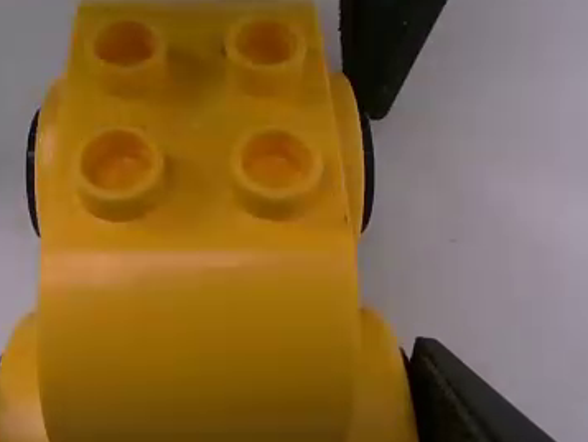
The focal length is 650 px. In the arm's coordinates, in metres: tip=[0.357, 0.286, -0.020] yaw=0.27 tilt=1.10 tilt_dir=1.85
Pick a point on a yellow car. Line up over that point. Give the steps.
Yellow car: pixel (195, 320)
Spot straight below the gripper: (206, 383)
Offset right in the image ≈ 0.000 m
Offset up in the image ≈ -0.003 m
Image right, in the arm's axes = (cos(yaw), sin(yaw)) = (cos(0.27), sin(0.27)) = (0.964, 0.267)
Image up, in the arm's axes = (-sin(yaw), cos(yaw)) = (-0.267, 0.964)
Move = offset right · image right + offset up · image up = 0.000 · (0.964, 0.267) + (-0.003) · (-0.267, 0.964) = (0.001, -0.003) m
New position = tip + move = (0.357, 0.286) + (0.001, -0.003) = (0.358, 0.283) m
Distance to move = √(0.001² + (-0.003)²) = 0.003 m
Lined up already (within 0.02 m)? 0.003 < 0.02, so yes
